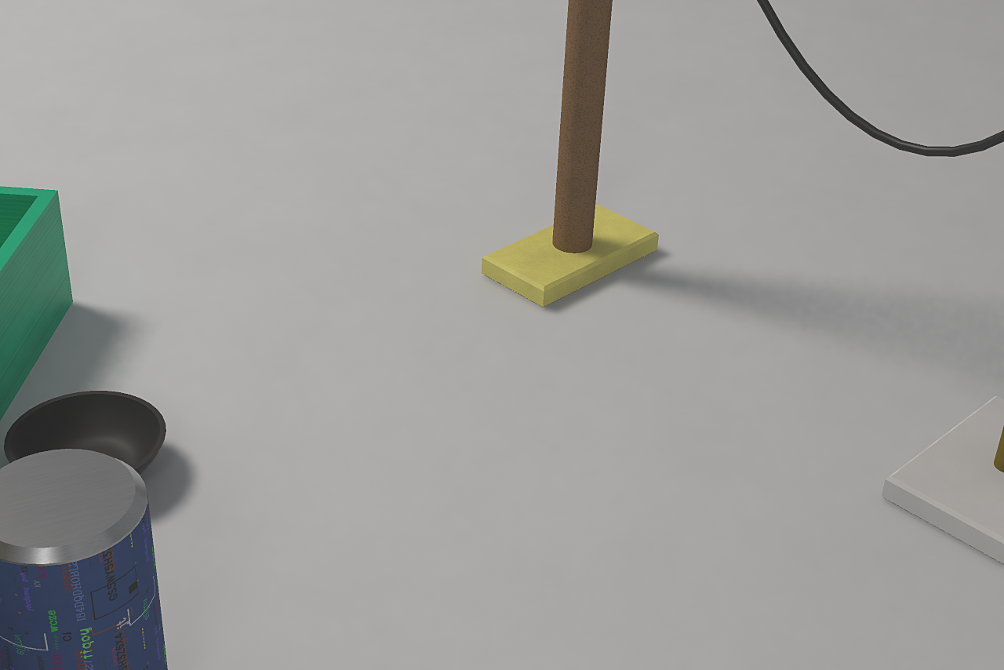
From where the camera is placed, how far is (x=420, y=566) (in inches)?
28.02

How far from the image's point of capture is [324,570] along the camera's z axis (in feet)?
2.317

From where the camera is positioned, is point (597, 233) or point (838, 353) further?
point (597, 233)

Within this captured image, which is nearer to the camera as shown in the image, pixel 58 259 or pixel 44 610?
pixel 44 610

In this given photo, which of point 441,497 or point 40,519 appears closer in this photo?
point 40,519

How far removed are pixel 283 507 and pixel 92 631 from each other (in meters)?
0.197

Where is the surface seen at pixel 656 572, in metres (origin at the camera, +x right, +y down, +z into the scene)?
(0.074, 0.114, 0.715)

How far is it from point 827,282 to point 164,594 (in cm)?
47.4

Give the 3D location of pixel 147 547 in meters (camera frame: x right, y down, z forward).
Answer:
(-0.134, 0.080, 0.565)

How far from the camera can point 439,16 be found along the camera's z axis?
131.1cm

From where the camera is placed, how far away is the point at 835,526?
0.749m

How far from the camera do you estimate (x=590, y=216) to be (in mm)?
930

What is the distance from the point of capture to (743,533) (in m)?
0.742

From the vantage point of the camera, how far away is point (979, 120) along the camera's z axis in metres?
1.171

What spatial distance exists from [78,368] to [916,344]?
0.489 meters

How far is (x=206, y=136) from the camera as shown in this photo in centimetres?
109.3

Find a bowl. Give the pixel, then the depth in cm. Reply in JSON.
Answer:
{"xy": [90, 427], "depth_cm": 77.9}

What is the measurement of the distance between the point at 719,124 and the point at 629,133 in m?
0.075
